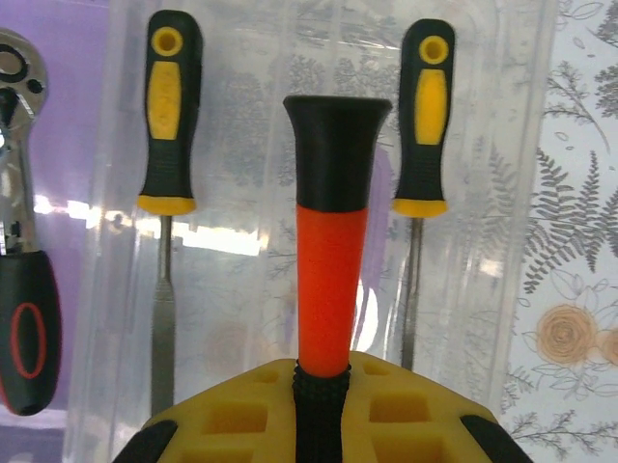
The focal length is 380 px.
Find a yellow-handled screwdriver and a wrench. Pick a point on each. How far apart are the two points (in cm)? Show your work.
Yellow-handled screwdriver: pixel (428, 47), depth ≈ 11.2 cm
Wrench: pixel (31, 323), depth ≈ 14.2 cm
Offset across the image ≈ 16.8 cm
Depth offset = 14.2 - 11.2 = 3.0 cm
Straight-line distance = √(offset across the image² + depth offset²) = √(16.8² + 3.0²) = 17.1 cm
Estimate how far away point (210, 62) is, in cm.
22.9
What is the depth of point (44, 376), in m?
0.15
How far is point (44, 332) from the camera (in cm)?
14.6
